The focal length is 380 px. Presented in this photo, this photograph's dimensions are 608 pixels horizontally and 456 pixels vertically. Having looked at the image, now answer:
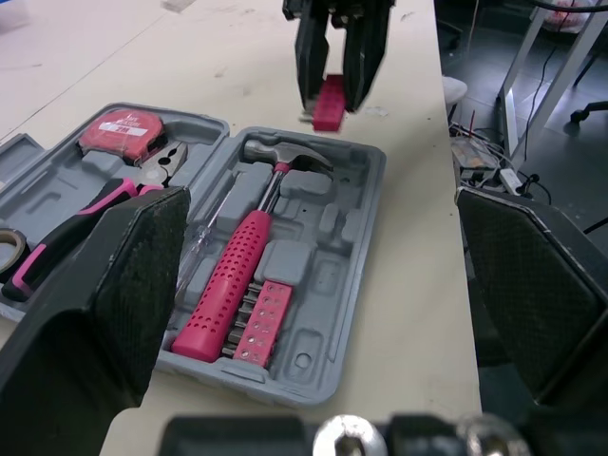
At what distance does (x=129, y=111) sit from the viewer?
0.31 meters

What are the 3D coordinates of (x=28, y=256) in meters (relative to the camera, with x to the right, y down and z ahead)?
(-0.156, 0.016, 0.209)

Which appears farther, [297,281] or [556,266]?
[297,281]

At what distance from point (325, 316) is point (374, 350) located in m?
0.03

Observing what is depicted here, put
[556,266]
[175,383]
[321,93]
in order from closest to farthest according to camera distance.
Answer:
[556,266] < [175,383] < [321,93]

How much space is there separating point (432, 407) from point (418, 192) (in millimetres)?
163

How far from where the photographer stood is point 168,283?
0.274 feet

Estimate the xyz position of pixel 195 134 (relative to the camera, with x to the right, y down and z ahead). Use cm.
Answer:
(-9.1, -7.8, 31.2)

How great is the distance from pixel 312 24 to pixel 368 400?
216mm

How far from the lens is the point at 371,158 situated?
28.9 cm

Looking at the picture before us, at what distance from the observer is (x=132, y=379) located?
0.216ft

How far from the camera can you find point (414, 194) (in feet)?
0.94

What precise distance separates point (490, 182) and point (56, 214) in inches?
40.71

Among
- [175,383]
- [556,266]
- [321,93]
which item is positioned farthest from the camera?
[321,93]

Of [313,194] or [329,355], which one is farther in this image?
[313,194]

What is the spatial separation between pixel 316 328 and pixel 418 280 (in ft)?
0.24

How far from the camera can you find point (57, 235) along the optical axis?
8.44 inches

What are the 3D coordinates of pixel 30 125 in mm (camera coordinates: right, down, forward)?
(-275, -102, 372)

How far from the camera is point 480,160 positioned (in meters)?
1.04

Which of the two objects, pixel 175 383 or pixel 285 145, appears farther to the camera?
pixel 285 145

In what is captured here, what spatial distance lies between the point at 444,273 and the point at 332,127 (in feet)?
0.38

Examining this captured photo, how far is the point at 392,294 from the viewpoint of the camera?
219mm

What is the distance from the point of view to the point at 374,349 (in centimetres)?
19.5
